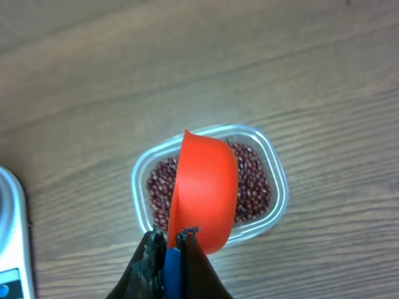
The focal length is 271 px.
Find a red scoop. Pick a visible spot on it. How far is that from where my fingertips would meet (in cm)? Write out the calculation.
Where the fingertips would meet: pixel (177, 247), depth ≈ 9.5 cm
Red scoop: pixel (203, 190), depth ≈ 11.7 cm
Forward = object depth - fingertip depth = 11.7 - 9.5 = 2.2 cm
Right of the fingertips ≈ 1.1 cm
Down from the fingertips ≈ -1.6 cm
Total distance = √(forward² + right² + down²) = √(2.2² + 1.1² + (-1.6)²) = 2.9 cm
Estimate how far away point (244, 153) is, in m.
0.317
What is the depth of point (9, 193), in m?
0.372
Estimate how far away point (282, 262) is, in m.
0.316
